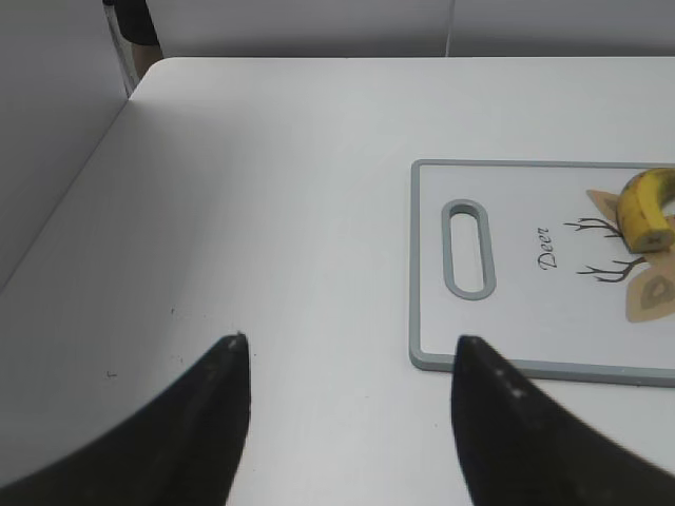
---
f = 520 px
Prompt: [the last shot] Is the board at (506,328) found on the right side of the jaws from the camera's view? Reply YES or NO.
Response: YES

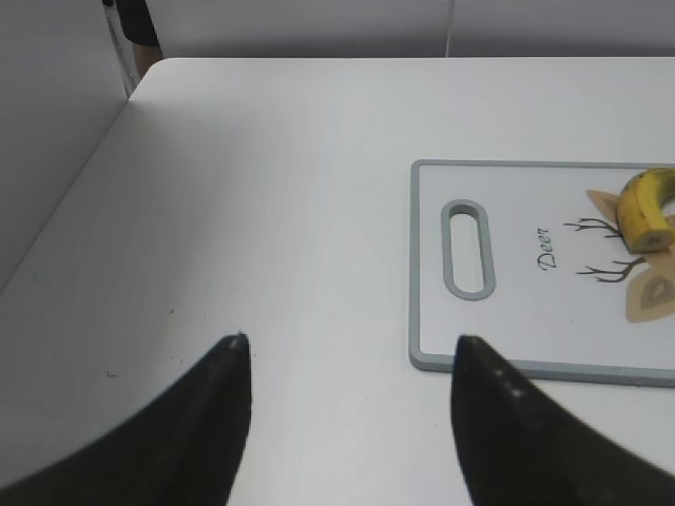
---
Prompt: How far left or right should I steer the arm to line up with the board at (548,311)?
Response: 0.16 m right

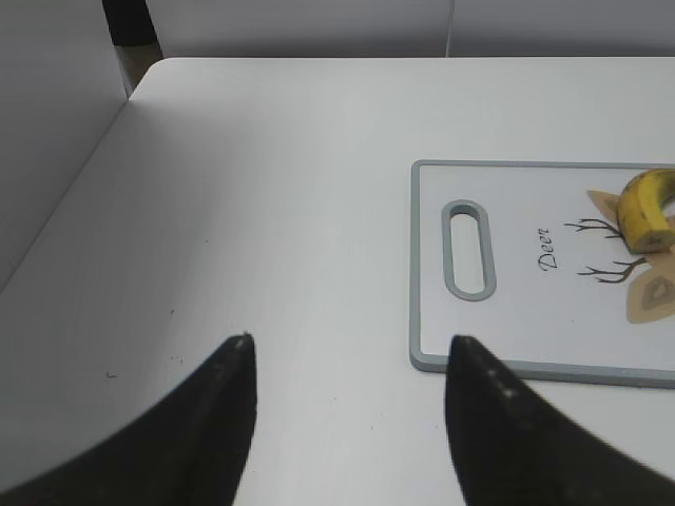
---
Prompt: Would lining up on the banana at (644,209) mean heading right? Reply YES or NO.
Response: YES

